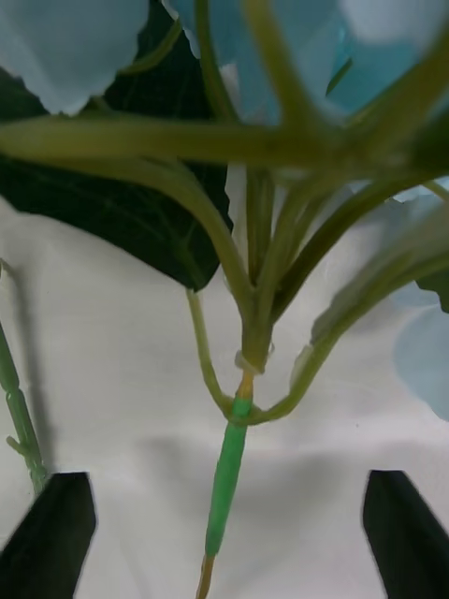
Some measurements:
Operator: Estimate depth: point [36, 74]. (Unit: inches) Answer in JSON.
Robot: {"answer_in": 3.7}
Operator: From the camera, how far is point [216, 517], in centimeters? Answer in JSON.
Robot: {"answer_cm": 13.5}
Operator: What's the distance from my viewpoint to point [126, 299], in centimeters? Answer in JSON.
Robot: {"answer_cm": 11.1}
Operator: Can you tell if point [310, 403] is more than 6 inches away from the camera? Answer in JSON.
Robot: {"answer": false}
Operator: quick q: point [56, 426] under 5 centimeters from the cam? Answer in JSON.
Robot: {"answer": false}
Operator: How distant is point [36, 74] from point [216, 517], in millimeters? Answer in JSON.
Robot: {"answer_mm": 152}
